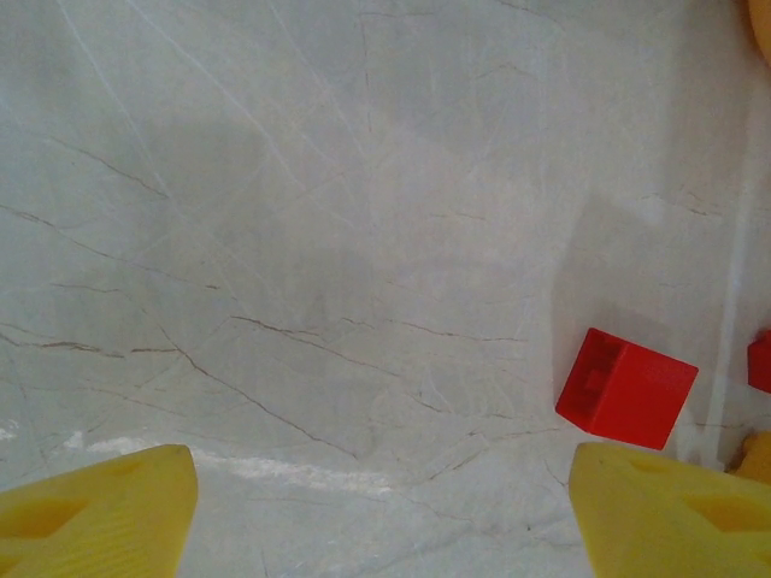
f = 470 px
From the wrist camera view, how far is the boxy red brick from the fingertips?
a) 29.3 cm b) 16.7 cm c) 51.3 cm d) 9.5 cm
d)
